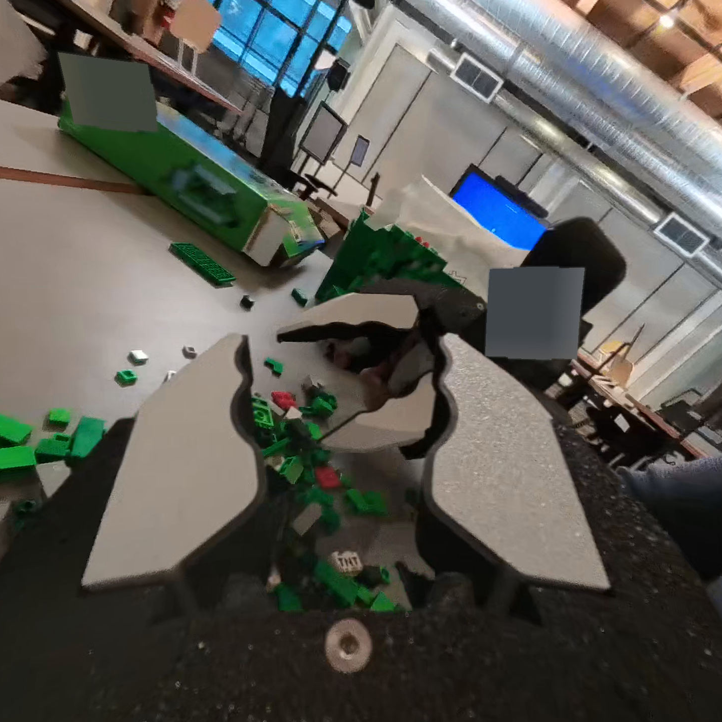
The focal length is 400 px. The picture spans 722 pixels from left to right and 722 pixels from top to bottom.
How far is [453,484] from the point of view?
7.6 centimetres

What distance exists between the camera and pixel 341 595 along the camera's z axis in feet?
0.619

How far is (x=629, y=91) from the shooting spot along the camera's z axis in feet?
13.274

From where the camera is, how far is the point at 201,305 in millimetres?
349

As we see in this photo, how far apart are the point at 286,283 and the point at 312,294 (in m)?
0.046

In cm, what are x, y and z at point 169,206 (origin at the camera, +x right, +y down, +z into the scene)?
(-24.4, -19.5, 50.3)

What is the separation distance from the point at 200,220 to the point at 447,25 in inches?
229.23

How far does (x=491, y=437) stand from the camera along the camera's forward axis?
0.087 meters

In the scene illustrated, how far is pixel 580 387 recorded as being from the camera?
139.06 inches

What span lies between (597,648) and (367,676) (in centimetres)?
3.1

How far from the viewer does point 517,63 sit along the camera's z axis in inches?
183.38

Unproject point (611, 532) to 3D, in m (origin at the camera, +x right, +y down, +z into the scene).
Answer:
(0.041, 0.029, 0.069)

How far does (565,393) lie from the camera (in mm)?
3615

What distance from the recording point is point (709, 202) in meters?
4.628

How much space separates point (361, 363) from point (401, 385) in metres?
0.033

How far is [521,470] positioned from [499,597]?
0.077 ft

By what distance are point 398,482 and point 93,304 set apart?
25.1 centimetres

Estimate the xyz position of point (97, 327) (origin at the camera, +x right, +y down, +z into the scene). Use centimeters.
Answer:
(-16.6, -2.1, 24.5)
